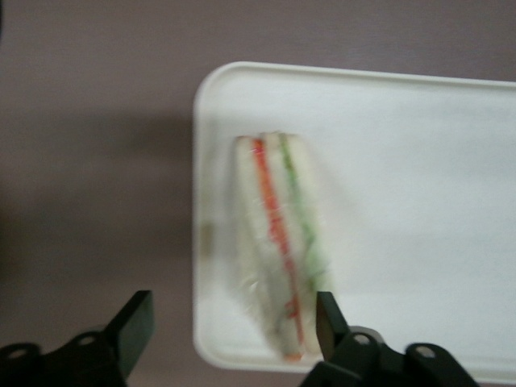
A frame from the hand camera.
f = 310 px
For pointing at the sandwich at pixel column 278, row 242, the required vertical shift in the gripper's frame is up.
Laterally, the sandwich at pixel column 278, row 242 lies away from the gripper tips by 2.3 cm right.
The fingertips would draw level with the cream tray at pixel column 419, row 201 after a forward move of 9.8 cm.
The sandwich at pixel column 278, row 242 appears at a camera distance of 18.9 cm.
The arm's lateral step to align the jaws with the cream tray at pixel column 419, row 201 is 14.4 cm right.
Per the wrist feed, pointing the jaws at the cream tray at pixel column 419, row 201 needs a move up.
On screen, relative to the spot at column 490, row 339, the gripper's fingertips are higher.
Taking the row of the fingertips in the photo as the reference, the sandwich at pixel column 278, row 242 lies above it.
